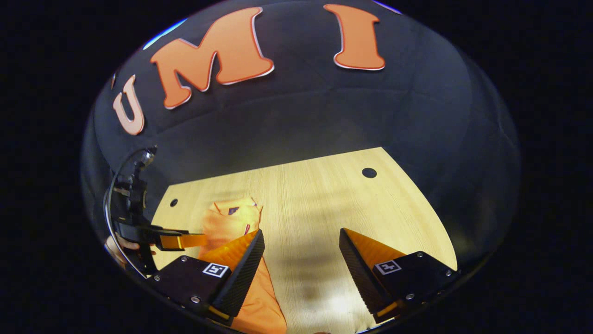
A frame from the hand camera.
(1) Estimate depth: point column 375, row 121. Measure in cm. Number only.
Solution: 45.7
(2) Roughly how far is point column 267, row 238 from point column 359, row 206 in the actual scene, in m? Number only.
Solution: 0.277
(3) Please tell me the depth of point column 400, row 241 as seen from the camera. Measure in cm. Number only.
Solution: 26.8
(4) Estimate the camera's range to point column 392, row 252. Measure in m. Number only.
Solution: 0.082
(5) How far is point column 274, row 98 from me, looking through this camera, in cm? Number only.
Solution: 37.0
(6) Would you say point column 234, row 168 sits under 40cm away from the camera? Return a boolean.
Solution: false
